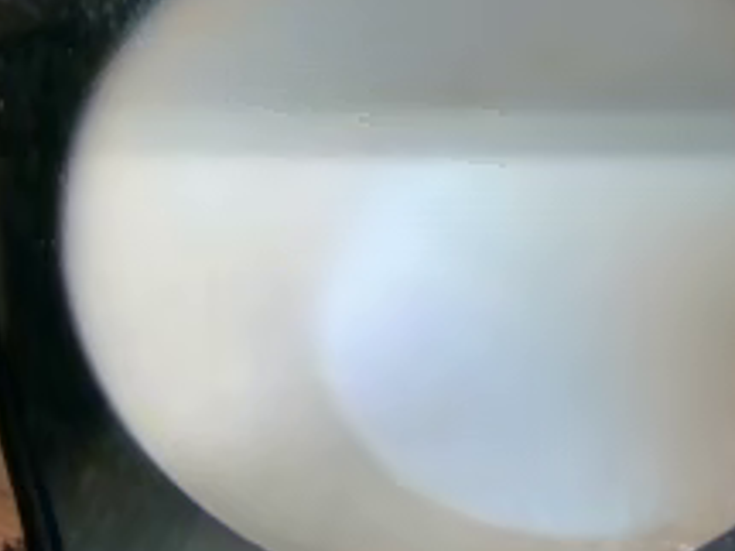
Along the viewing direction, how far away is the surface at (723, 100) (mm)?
Its depth is about 69 millimetres.
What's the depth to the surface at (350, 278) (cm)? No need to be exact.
Roughly 8 centimetres.
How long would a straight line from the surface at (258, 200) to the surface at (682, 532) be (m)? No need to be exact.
Looks like 0.04 metres.
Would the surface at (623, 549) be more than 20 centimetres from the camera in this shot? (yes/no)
no
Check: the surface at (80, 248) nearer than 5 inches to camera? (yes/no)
yes
